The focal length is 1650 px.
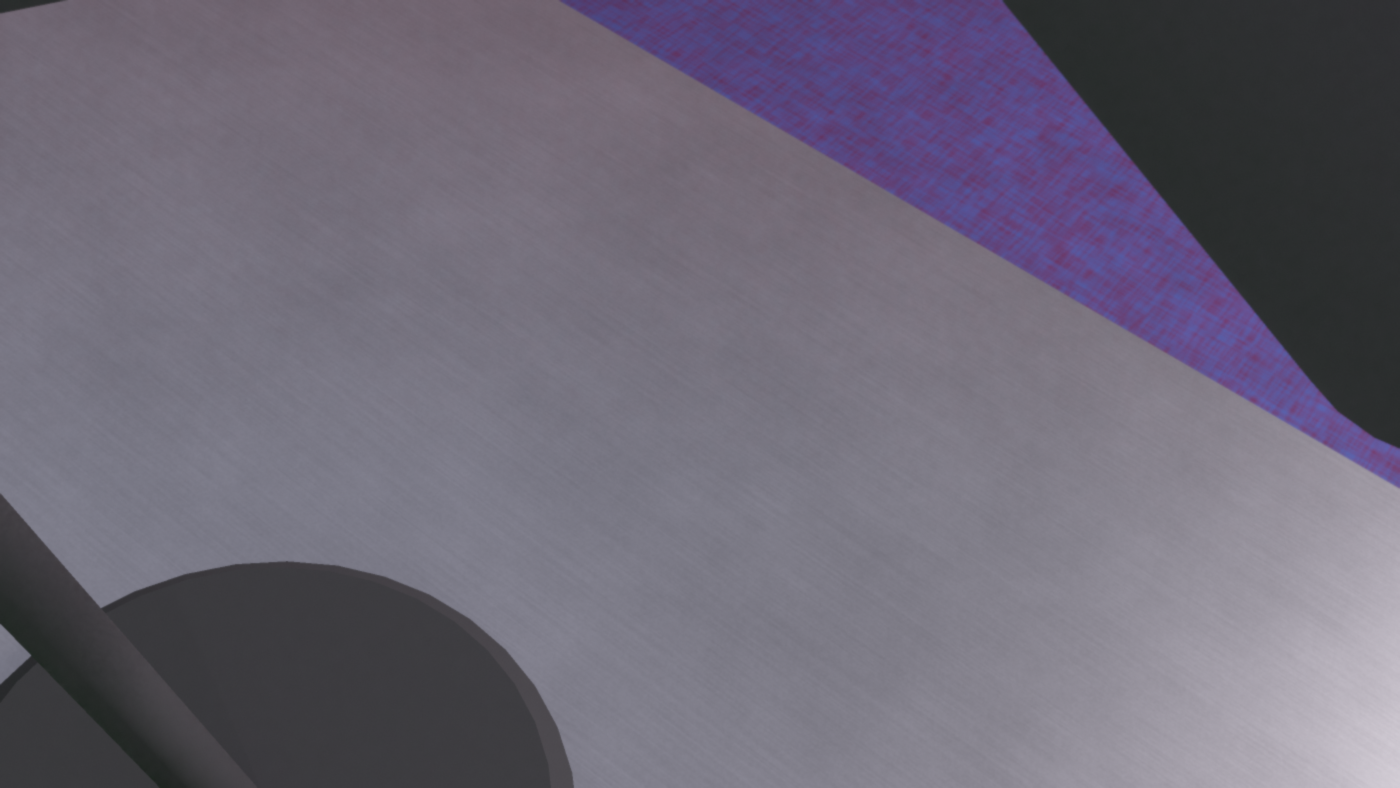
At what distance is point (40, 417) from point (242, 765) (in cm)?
11.4

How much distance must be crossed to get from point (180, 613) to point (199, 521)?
0.040 m

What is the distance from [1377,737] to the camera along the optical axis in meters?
0.366

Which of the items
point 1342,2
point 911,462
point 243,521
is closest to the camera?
point 1342,2

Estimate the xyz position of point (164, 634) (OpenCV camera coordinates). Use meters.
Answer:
(-0.105, 0.047, 0.324)

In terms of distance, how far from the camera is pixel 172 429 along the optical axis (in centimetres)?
37.9

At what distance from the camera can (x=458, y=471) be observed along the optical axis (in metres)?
0.382

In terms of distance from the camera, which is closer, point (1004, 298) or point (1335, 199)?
point (1335, 199)

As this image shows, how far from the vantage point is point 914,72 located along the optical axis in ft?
6.112

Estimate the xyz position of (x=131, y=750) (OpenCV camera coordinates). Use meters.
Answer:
(-0.093, 0.059, 0.271)

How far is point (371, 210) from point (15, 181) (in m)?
0.090

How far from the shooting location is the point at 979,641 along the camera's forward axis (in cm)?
36.9

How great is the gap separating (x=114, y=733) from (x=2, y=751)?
51mm

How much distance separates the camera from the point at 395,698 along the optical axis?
321 mm

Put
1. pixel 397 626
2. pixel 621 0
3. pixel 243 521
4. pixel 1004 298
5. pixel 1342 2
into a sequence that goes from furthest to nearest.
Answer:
1. pixel 621 0
2. pixel 1004 298
3. pixel 243 521
4. pixel 397 626
5. pixel 1342 2

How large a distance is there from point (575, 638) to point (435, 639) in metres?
0.037

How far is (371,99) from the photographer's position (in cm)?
46.3

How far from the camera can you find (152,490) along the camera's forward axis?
367 millimetres

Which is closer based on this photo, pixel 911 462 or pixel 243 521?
pixel 243 521

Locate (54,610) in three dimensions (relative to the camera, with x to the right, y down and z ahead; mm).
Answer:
(-95, 32, 242)

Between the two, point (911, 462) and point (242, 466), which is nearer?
point (242, 466)

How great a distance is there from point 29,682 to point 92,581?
0.040 meters

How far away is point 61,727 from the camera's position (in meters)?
0.308
